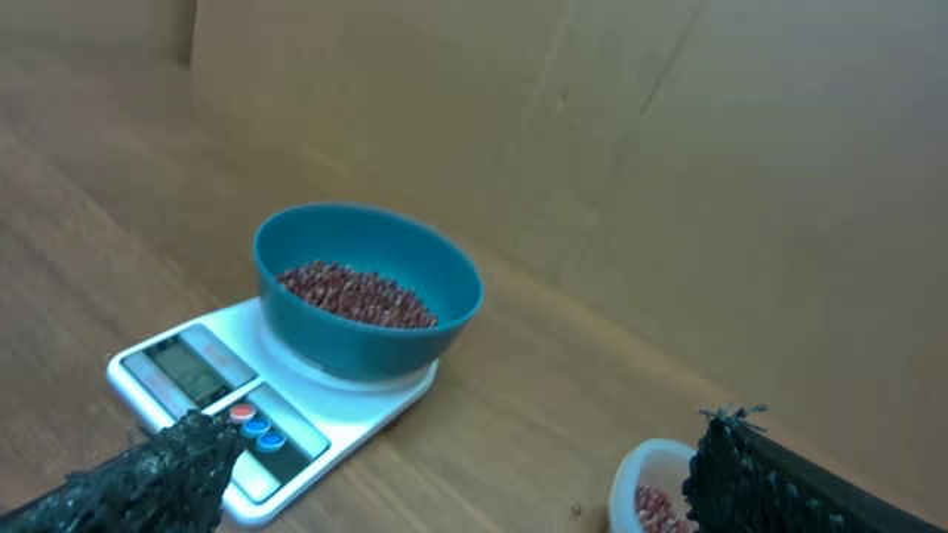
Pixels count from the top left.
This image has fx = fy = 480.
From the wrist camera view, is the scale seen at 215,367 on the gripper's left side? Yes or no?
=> Yes.
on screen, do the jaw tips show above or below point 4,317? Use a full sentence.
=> In the frame, the jaw tips are below point 4,317.
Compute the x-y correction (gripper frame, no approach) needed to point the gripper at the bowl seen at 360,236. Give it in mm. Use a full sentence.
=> In the tool frame, pointing the fingers straight at the bowl seen at 360,236 calls for a shift of 98mm left and 82mm down.
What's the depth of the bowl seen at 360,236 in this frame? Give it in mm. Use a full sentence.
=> The distance between the camera and the bowl seen at 360,236 comes out to 423mm.
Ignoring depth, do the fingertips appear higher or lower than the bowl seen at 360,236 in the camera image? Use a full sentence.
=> In the camera image, the fingertips appear lower than the bowl seen at 360,236.
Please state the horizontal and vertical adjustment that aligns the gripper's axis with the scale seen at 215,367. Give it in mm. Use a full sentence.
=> To line the gripper up with the scale seen at 215,367 in its own frame, it should move 174mm left and 128mm down.
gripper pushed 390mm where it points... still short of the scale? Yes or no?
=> No.
